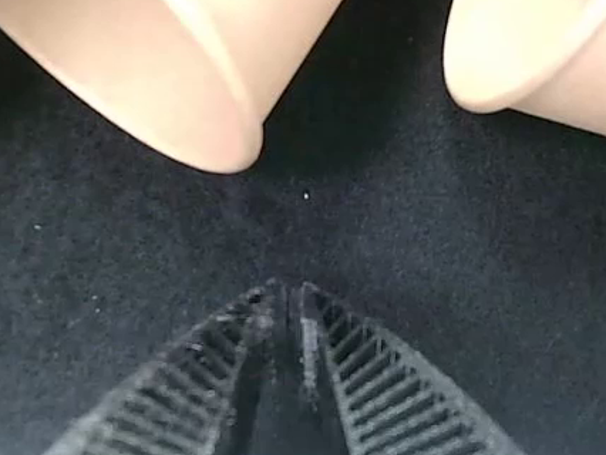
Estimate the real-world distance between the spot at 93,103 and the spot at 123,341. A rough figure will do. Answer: 5 cm
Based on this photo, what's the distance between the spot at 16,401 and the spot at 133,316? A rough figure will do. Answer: 3 cm
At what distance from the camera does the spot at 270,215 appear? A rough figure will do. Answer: 14 cm
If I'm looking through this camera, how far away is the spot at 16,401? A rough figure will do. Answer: 13 cm
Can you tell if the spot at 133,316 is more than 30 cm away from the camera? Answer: no
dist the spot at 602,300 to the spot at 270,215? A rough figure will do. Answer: 8 cm
